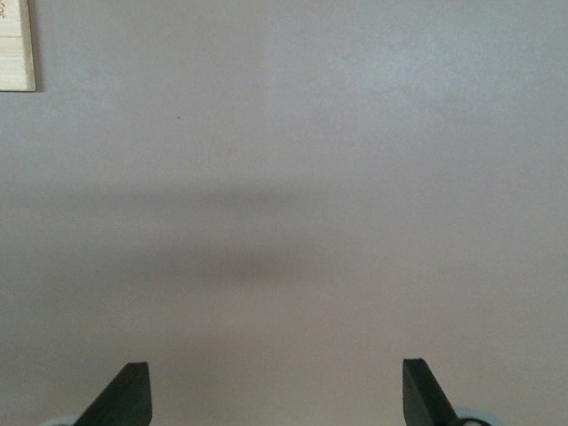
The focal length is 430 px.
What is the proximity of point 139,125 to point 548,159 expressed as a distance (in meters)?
0.520

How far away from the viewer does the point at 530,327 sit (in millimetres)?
564

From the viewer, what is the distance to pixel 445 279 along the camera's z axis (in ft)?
1.845

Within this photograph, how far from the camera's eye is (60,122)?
56.8cm

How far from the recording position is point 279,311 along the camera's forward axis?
59.5cm

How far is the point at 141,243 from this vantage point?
0.593 m

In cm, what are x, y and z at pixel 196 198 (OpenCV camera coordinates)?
(-11.4, -2.0, 57.2)

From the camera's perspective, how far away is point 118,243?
23.47 inches

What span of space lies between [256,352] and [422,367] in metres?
0.501

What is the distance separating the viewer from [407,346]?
588mm

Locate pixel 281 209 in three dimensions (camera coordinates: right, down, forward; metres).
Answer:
(-0.003, -0.005, 0.564)

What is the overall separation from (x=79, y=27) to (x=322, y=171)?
1.151 ft

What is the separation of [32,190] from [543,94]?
668mm

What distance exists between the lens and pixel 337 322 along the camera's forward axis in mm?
590

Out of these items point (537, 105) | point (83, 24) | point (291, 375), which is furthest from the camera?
point (291, 375)

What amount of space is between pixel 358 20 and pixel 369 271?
31.6 cm

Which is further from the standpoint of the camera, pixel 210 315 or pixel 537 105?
pixel 210 315

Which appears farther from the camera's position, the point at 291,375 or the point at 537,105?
the point at 291,375

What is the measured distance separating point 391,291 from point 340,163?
7.31 inches

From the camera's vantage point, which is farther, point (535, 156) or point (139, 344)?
point (139, 344)

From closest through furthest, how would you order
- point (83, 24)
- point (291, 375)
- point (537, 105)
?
1. point (537, 105)
2. point (83, 24)
3. point (291, 375)

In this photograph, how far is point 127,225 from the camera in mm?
589

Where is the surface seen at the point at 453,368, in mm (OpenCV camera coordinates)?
(237, 218, 588)
